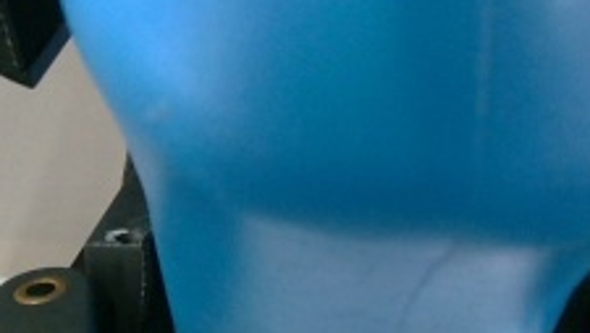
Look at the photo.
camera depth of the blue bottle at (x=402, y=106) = 4.0 cm.
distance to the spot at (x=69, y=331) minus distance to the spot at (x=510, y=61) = 2.3 cm.
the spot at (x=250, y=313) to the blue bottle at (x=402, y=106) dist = 3.1 cm.
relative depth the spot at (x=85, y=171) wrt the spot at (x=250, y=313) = 112.3 cm.
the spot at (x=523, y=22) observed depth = 3.8 cm.
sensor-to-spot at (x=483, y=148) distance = 4.2 cm.
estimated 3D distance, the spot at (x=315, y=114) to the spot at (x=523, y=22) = 1.5 cm.
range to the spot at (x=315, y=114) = 4.1 cm.
